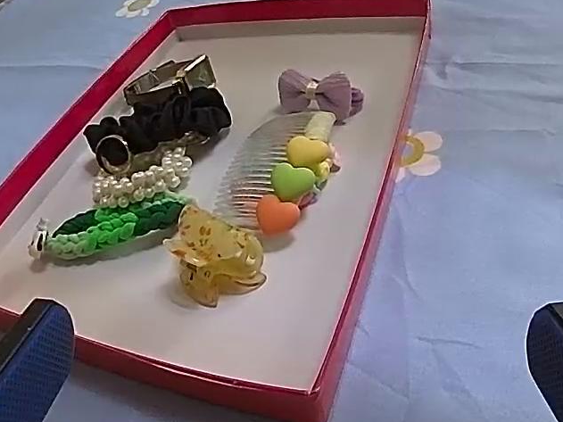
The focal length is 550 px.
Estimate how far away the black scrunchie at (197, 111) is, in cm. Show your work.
Physical size ~ 8.2 cm
Edges: (92, 150), (225, 106)
Size in the image = sqrt((225 - 92)**2 + (150 - 106)**2) = 140 px
Depth = focal length * physical size / size in the image = 550 * 8.2 / 140 = 32.2 cm
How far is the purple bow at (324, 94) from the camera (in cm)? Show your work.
Physical size ~ 5.0 cm
Edges: (279, 92), (363, 97)
Size in the image = sqrt((363 - 279)**2 + (97 - 92)**2) = 84 px
Depth = focal length * physical size / size in the image = 550 * 5.0 / 84 = 32.7 cm
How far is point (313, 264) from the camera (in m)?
0.238
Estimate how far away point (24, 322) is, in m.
0.094
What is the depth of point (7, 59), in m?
0.503
